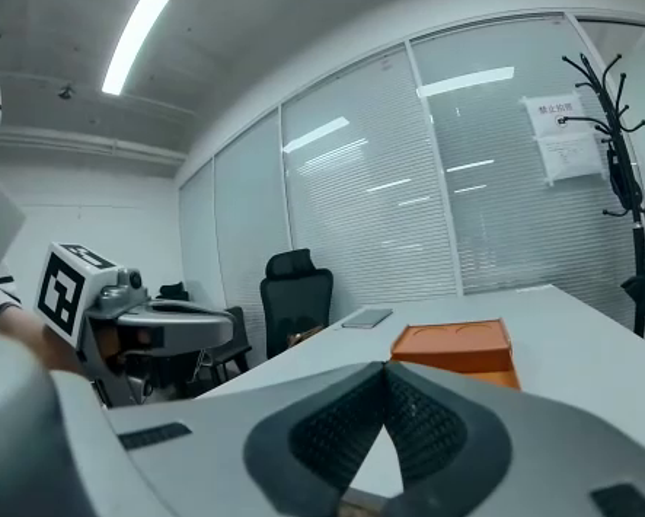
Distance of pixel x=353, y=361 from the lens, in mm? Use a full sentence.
From where the picture was taken, pixel x=353, y=361 is about 590 millimetres away.
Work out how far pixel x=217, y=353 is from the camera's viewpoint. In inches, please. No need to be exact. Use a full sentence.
From the viewpoint of this photo, pixel x=217, y=353 is 64 inches away.
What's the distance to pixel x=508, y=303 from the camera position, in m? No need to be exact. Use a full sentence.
Looking through the camera, pixel x=508, y=303 is about 0.67 metres away.
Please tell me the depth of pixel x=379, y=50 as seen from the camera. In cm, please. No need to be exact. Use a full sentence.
Pixel x=379, y=50 appears at a camera distance of 111 centimetres.
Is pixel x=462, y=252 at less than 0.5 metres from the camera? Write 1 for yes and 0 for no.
0
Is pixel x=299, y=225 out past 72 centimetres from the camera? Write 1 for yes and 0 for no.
1
